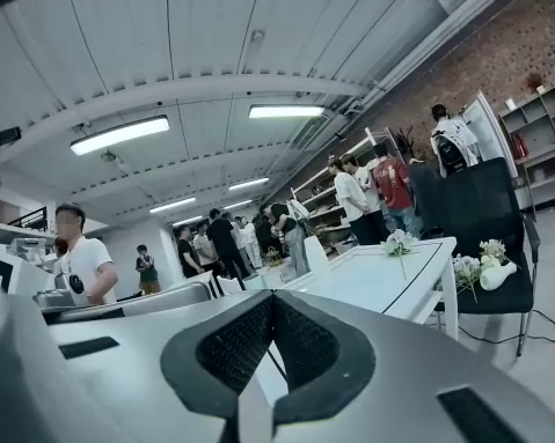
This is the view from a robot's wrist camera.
distance from the flower at column 400, row 244 to point column 236, row 43 is roughly 2.14 m
The distance from the camera to point column 236, row 160 is 3.69 m.
Measured point to point, point column 291, row 101 and point column 218, row 168 are 2.34 m apart.
Of the flower at column 400, row 244 and point column 218, row 168, the one nearer the lens is the flower at column 400, row 244.
